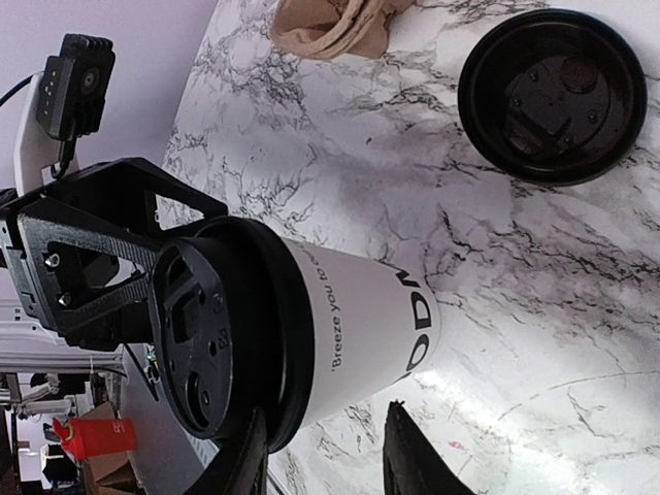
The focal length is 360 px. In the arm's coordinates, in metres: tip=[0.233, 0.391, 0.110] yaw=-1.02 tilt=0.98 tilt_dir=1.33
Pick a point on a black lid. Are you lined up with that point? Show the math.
Black lid: at (553, 83)
Where the gripper would land, going straight down: (467, 371)
Gap right in the picture: about 0.065 m
Gap up in the picture: about 0.135 m
Picture right, in the arm's axes = (cos(yaw), sin(yaw)) = (cos(-1.02), sin(-1.02)) = (0.523, -0.852)
Picture up, in the arm's axes = (-sin(yaw), cos(yaw)) = (0.852, 0.523)
Move = gap right * picture right + gap up * picture up = 0.065 * (0.523, -0.852) + 0.135 * (0.852, 0.523) = (0.149, 0.015) m
Goal = tip + move = (0.233, 0.391) + (0.149, 0.015) = (0.382, 0.406) m
Length of the move = sqrt(0.149^2 + 0.015^2) = 0.150 m
Lined up (within 0.02 m)? 0.150 >= 0.02, so no
